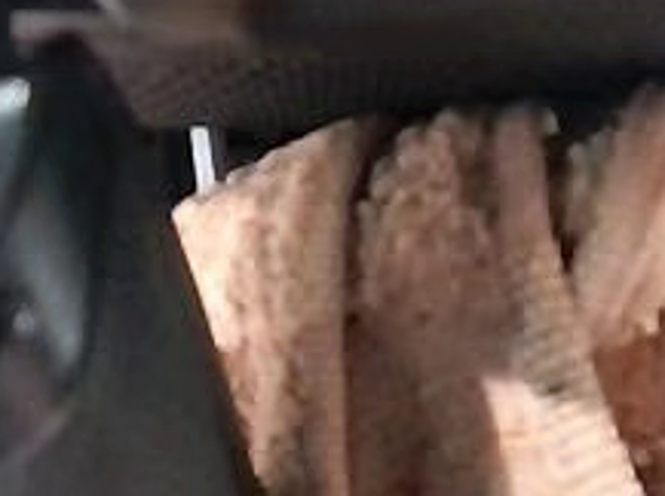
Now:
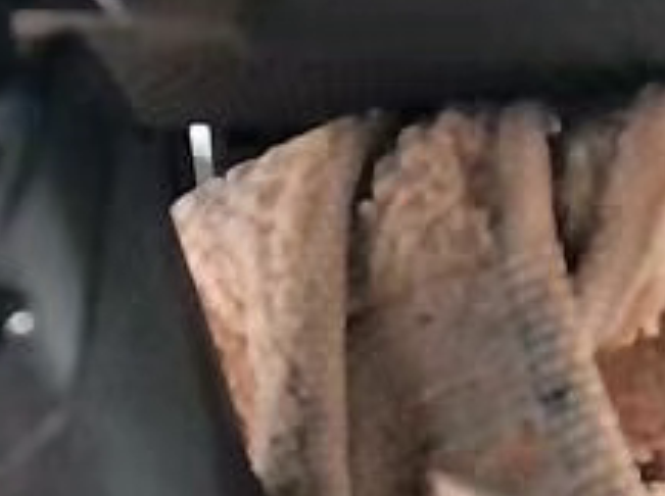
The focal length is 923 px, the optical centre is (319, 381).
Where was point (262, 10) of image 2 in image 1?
on the gripper
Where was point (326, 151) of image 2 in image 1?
moved
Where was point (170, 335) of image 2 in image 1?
on the gripper
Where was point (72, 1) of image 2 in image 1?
on the gripper
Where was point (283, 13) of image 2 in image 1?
on the gripper
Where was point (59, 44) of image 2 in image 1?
on the gripper
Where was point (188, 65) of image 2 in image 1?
on the gripper
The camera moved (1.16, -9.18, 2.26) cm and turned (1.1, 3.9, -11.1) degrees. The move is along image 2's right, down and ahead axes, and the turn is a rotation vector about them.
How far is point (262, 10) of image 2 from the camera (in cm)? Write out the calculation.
Match in image 1: it moves with the camera, so can't triangulate
Depth by eye ≈ 6.1 cm
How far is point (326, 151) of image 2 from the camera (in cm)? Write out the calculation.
Match in image 1: it moved, so can't triangulate
Depth by eye ≈ 7.0 cm
